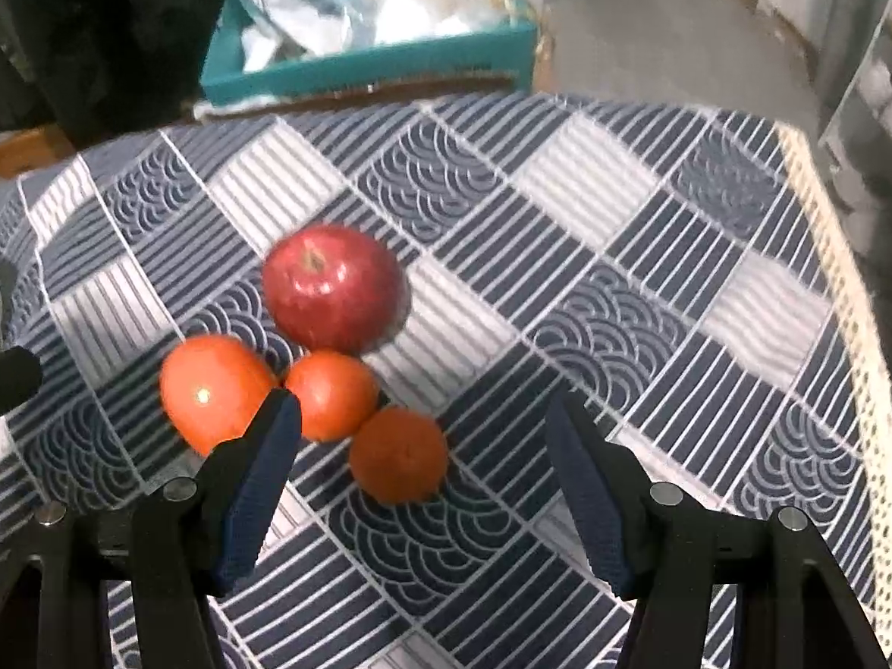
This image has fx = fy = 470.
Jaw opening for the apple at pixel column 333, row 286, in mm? Just about 71 millimeters.
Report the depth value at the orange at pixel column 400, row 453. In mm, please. Approximately 190 millimeters.
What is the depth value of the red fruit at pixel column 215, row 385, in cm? Close to 18.8 centimeters.
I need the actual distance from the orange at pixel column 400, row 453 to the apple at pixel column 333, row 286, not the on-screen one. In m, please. Straight line: 0.081 meters.
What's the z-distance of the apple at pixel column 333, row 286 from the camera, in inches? Somewhere near 8.4 inches.
